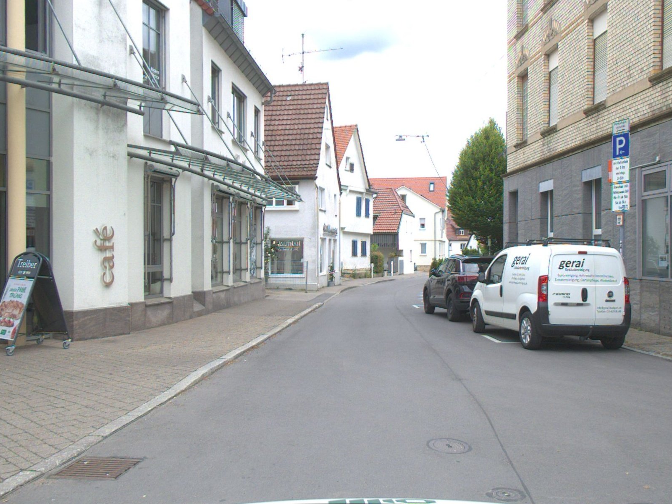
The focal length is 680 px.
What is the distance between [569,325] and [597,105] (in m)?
6.71

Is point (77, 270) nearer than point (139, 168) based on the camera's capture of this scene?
Yes

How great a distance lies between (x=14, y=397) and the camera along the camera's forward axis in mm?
7267

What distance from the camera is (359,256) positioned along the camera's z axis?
4972cm

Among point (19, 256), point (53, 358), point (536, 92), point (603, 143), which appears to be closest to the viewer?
point (53, 358)

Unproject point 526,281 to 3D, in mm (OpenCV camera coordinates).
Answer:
(3253, 479, 11560)

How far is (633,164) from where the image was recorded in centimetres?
1182

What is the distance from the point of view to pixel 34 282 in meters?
9.97

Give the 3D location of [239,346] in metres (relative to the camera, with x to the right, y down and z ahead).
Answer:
(-1.60, 1.49, 11.23)

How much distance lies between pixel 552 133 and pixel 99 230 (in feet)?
41.6

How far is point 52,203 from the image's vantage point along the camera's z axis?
11419mm

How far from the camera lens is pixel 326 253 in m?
33.4

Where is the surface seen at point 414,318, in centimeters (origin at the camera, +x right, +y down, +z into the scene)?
(193, 156, 1655)

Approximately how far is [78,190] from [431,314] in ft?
33.7

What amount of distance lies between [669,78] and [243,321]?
32.9 feet

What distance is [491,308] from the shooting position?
1309cm

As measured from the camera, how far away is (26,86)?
10354 millimetres

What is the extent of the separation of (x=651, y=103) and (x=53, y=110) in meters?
11.3

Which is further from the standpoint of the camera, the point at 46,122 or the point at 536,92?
the point at 536,92

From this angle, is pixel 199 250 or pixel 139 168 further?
pixel 199 250

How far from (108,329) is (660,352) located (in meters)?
9.21

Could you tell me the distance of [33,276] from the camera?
32.8 ft

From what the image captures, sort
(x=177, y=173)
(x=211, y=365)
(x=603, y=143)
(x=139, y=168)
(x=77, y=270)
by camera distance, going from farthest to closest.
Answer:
1. (x=603, y=143)
2. (x=177, y=173)
3. (x=139, y=168)
4. (x=77, y=270)
5. (x=211, y=365)
